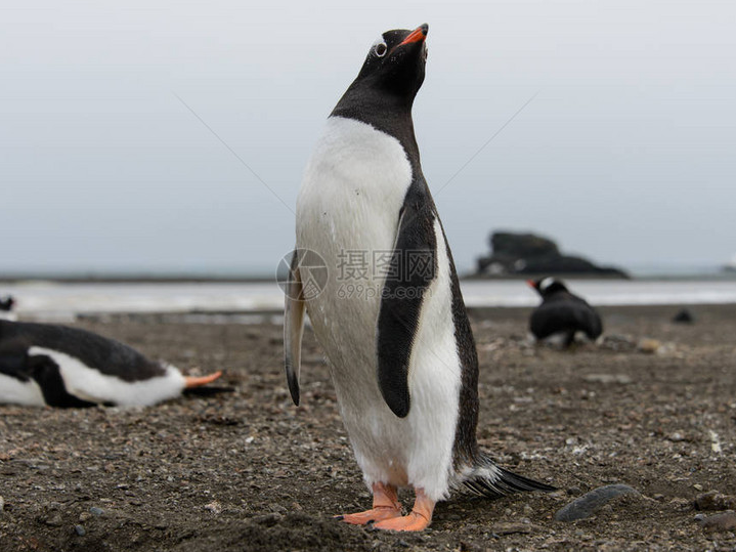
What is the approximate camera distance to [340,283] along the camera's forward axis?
11.3 feet

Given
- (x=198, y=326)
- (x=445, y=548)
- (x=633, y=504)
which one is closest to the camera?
(x=445, y=548)

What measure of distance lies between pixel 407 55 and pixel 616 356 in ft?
22.5

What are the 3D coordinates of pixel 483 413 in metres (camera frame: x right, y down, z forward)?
(0.89, 1.05, 5.95)

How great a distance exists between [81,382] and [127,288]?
25.7 m

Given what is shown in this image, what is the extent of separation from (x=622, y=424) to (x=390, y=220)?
2.91 meters

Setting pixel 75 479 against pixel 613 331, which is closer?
pixel 75 479

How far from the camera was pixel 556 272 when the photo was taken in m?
47.6

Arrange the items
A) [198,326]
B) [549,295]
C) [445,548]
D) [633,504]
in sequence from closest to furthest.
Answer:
[445,548]
[633,504]
[549,295]
[198,326]

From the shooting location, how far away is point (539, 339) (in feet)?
34.3

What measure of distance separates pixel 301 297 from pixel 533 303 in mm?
19479

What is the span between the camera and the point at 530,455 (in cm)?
463

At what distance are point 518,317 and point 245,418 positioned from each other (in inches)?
505

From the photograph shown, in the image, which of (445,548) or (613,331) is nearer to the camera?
(445,548)

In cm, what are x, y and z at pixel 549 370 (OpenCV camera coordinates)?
(189, 98, 813)

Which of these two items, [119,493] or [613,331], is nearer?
[119,493]

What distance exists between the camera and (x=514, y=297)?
83.3ft

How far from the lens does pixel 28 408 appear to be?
233 inches

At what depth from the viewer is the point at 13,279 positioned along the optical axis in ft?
140

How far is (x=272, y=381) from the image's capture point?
728 cm

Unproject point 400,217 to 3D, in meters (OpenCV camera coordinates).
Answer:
(0.14, -0.26, 3.40)

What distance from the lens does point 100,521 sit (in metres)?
3.21

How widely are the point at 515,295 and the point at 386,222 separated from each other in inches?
929
